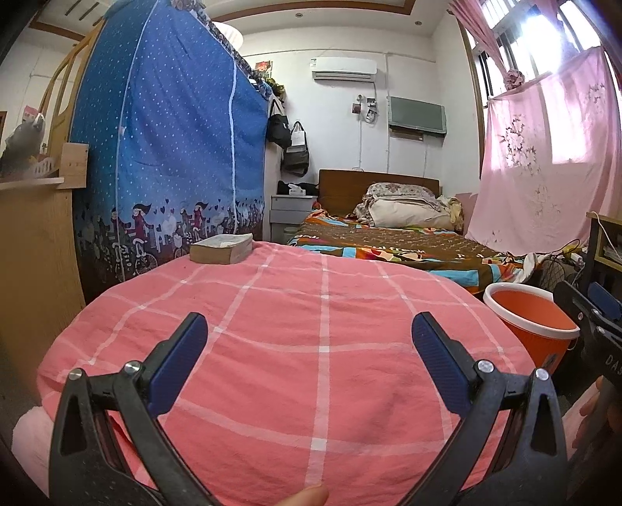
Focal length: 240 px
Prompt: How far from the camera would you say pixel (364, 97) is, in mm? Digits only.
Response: 2435

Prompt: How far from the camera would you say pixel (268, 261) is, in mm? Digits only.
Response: 438

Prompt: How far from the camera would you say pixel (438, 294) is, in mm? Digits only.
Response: 323

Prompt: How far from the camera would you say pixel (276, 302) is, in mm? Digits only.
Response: 286

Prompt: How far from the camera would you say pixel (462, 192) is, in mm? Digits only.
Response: 2026

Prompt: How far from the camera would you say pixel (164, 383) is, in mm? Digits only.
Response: 63

